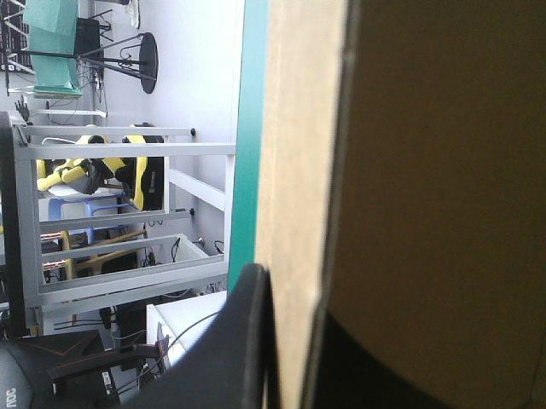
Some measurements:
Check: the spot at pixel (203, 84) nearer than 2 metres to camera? no
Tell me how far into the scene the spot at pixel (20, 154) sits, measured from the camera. about 1.65 metres
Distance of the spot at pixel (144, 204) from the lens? about 3.63 metres
